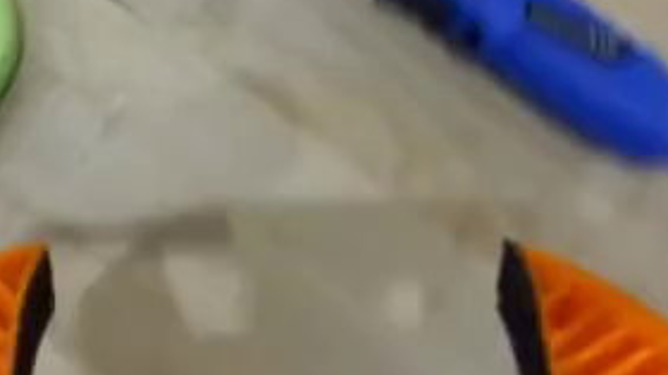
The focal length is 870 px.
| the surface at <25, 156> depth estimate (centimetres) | 35.9 |
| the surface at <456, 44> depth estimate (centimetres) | 38.9 |
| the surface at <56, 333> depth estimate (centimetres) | 35.9 |
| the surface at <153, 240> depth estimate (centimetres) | 36.8 |
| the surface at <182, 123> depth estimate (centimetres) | 37.2 |
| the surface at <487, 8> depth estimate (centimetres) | 35.6 |
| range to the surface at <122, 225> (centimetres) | 36.6 |
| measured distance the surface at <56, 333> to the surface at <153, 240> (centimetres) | 5.7 |
